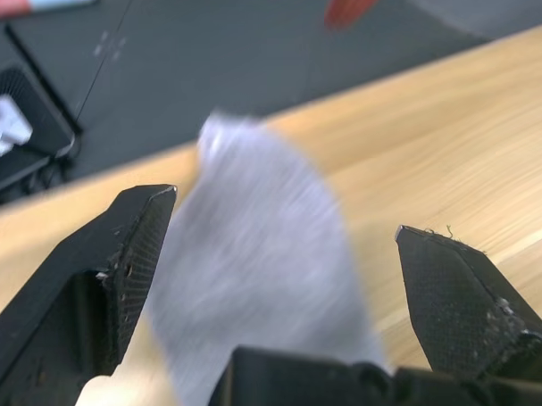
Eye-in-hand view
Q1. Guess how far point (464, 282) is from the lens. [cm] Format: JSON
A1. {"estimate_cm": 7.7}

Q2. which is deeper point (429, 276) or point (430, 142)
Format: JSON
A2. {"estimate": "point (430, 142)"}

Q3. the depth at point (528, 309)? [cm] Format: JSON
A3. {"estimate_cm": 6.9}

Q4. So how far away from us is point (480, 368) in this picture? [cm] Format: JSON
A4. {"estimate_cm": 6.9}

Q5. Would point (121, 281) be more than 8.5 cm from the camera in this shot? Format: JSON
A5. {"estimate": false}

